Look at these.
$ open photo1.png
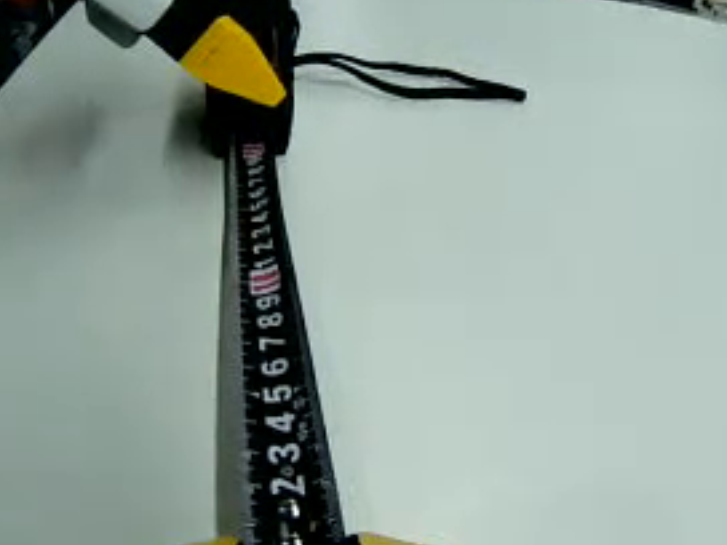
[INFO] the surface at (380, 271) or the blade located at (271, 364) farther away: surface at (380, 271)
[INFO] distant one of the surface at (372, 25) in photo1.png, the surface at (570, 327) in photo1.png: surface at (372, 25) in photo1.png
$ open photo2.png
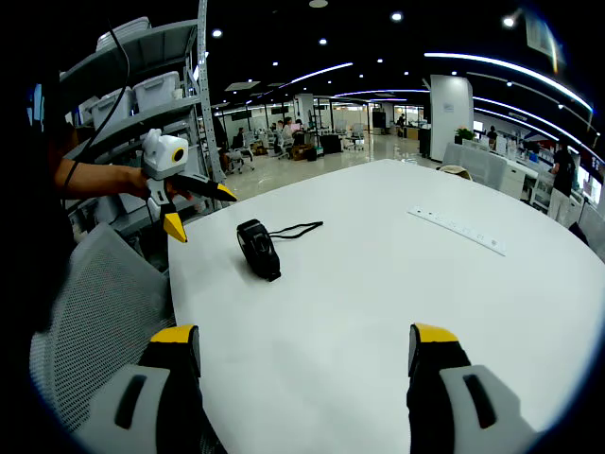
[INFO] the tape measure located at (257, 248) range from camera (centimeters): 31
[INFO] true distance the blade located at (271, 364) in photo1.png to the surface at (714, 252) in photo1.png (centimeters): 24
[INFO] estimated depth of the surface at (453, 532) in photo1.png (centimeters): 15
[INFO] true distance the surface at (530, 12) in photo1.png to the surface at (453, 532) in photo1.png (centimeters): 56
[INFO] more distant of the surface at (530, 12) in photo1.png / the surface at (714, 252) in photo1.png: surface at (530, 12) in photo1.png
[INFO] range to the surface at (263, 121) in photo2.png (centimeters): 588
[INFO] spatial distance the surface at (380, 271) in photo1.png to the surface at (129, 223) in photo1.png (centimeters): 11
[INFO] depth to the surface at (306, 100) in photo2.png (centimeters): 564
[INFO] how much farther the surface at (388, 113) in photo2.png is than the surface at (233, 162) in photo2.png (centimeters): 103
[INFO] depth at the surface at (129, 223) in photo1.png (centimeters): 24
